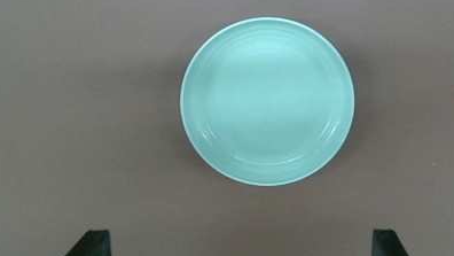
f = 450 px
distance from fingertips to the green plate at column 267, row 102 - 0.36 m
